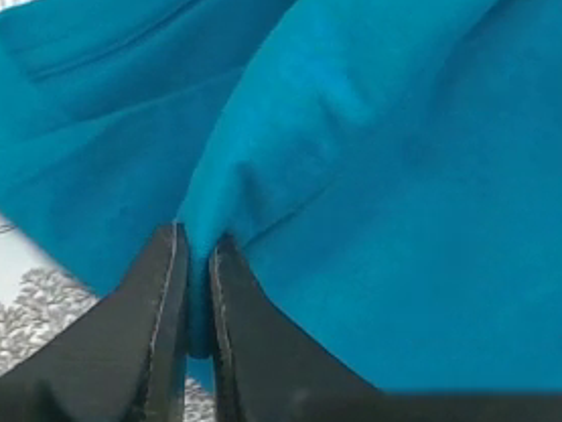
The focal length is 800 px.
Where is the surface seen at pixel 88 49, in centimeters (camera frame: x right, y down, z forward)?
(-5.3, -4.5, 21.4)

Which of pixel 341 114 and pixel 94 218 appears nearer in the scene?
pixel 341 114

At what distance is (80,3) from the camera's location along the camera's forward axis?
21.7cm

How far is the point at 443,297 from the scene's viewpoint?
195mm

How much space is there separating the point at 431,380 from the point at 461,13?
0.09 meters

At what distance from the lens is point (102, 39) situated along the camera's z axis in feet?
0.71

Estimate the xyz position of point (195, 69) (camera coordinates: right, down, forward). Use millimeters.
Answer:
(-24, -40, 222)

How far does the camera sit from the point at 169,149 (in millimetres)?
212

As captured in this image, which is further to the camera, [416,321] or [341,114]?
[416,321]

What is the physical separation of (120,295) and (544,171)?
13.0 cm

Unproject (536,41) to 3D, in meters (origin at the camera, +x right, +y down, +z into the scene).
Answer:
(0.063, -0.042, 0.201)

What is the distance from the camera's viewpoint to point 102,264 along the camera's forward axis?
205 millimetres

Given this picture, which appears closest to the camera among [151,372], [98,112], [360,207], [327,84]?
[151,372]

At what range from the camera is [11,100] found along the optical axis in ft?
0.68

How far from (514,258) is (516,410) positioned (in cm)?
17.1

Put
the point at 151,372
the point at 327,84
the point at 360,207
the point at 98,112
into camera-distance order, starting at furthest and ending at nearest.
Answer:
1. the point at 98,112
2. the point at 360,207
3. the point at 327,84
4. the point at 151,372

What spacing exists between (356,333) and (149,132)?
7.5 cm

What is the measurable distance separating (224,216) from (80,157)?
81mm

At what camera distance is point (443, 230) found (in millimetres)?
197

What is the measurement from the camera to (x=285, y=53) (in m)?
0.15

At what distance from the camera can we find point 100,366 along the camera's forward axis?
0.274ft

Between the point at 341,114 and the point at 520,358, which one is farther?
the point at 520,358

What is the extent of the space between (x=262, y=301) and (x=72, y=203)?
0.11m
